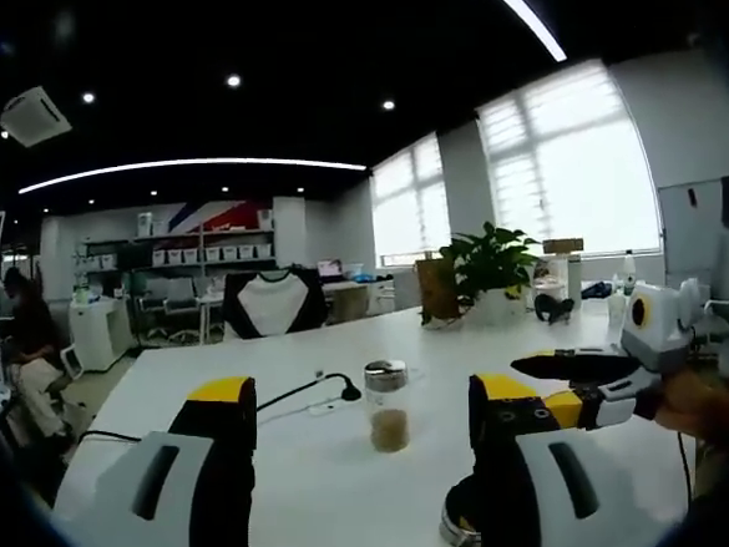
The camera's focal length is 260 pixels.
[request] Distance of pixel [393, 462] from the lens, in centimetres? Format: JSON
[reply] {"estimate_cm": 26.8}
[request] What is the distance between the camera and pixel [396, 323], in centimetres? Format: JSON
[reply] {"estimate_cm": 106.0}
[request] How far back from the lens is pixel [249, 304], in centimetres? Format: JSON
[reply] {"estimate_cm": 106.7}
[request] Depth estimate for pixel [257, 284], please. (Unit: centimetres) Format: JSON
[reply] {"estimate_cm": 111.5}
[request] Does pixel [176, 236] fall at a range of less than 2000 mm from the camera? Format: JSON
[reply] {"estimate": false}
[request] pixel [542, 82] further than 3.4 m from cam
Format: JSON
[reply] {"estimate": false}
